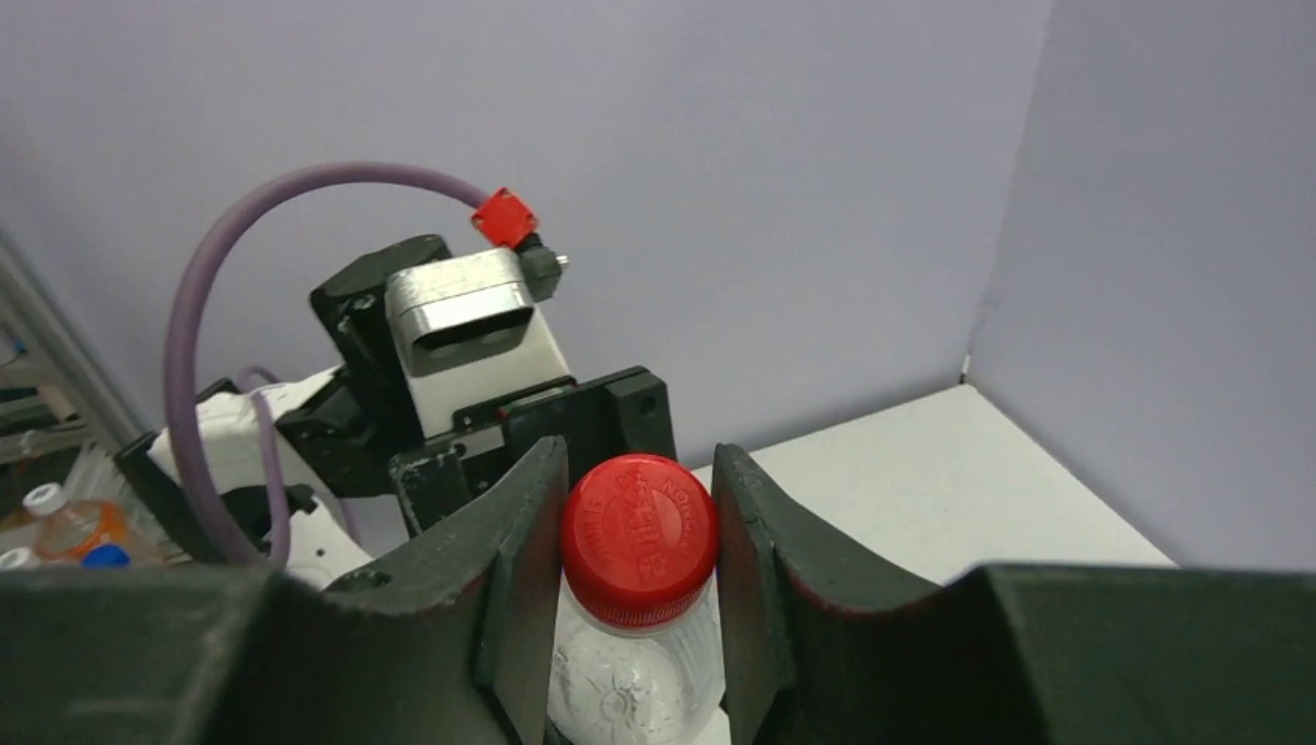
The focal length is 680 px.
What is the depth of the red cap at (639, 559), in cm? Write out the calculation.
True size ≈ 3.2 cm
Edges: (639, 455), (639, 626)
Size in the image = 626 − 455 = 171 px
Distance = focal length × true size / size in the image = 680 × 3.2 / 171 = 12.7 cm
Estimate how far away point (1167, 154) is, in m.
0.659
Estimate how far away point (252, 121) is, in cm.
54.2
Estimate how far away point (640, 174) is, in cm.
67.8
